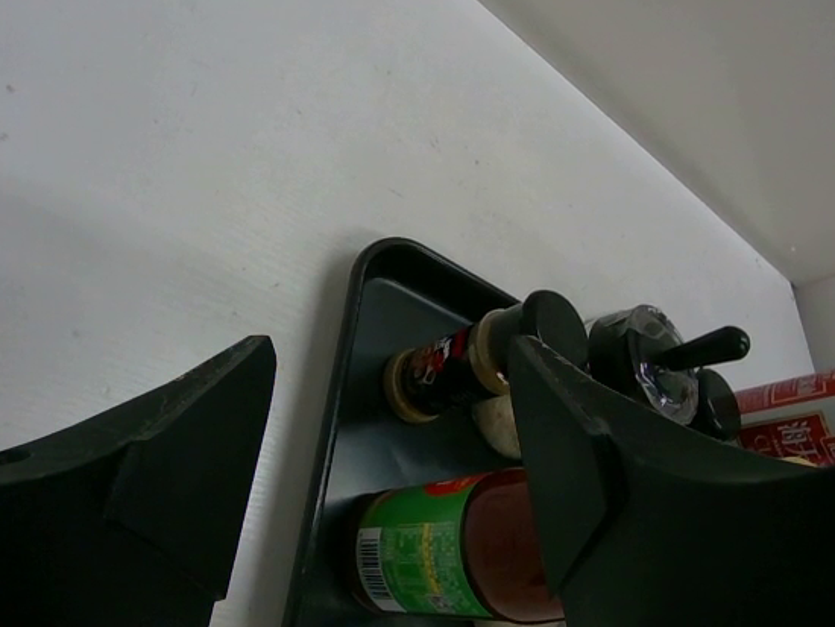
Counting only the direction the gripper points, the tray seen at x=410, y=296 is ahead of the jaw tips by 13.6 cm.
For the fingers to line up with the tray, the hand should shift 0.6 cm right.
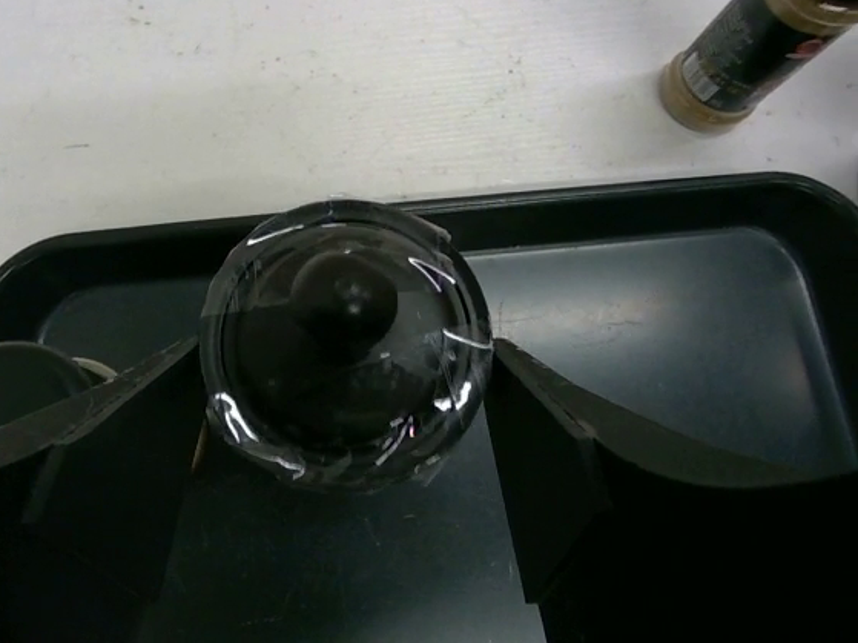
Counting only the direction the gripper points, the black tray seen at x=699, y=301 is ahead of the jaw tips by 6.6 cm.
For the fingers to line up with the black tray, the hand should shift 14.2 cm right.
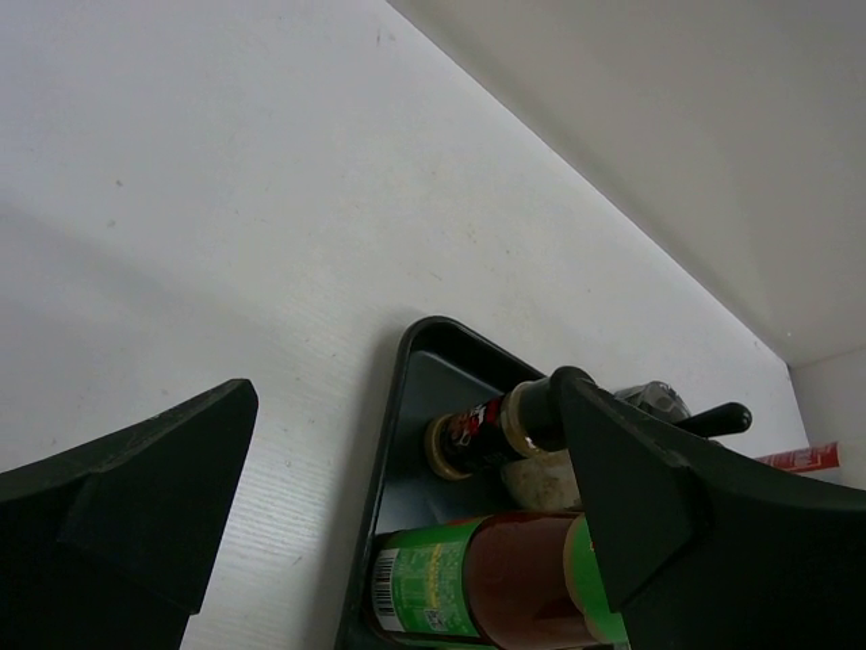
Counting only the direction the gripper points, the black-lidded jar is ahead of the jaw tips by 5.1 cm.
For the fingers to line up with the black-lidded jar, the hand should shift 5.0 cm right.
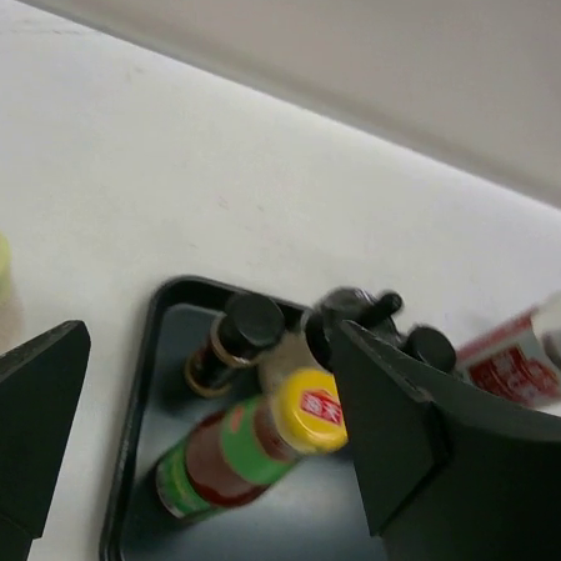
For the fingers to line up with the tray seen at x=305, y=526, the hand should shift 6.6 cm right.
